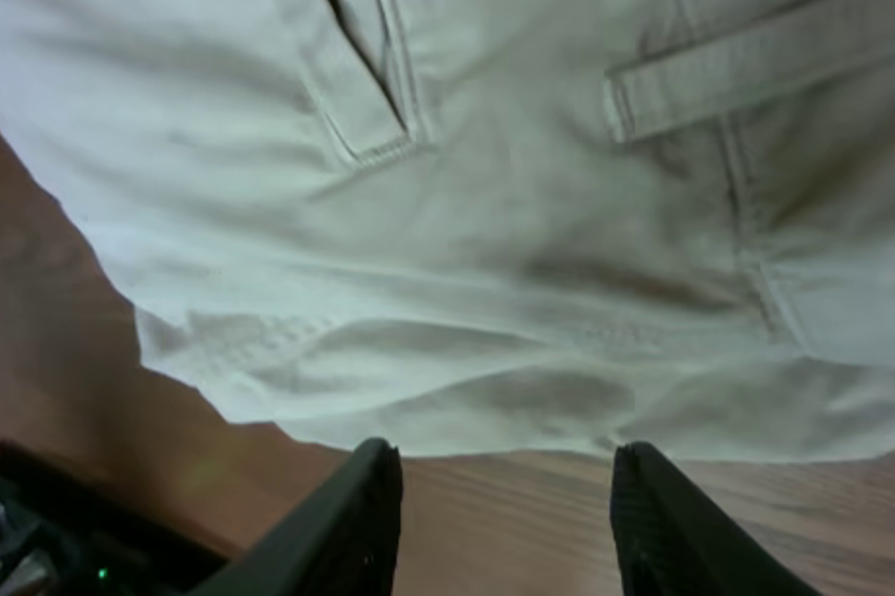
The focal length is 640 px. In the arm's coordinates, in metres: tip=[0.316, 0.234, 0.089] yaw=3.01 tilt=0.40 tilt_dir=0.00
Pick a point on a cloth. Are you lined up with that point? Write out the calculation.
Cloth: pixel (563, 174)
Spot straight below the gripper: (639, 224)
Error right in the picture ≈ -0.022 m
Error up in the picture ≈ 0.012 m
Picture right, in the arm's axes = (cos(yaw), sin(yaw)) = (cos(3.01), sin(3.01)) = (-0.991, 0.131)
Picture up, in the arm's axes = (-sin(yaw), cos(yaw)) = (-0.131, -0.991)
Move = error right × picture right + error up × picture up = -0.022 × (-0.991, 0.131) + 0.012 × (-0.131, -0.991) = (0.020, -0.015) m
New position = tip + move = (0.316, 0.234) + (0.020, -0.015) = (0.336, 0.219) m
Length of the move = √(0.020² + (-0.015)²) = 0.025 m
Lined up (within 0.02 m)? 0.025 ≥ 0.02, so no
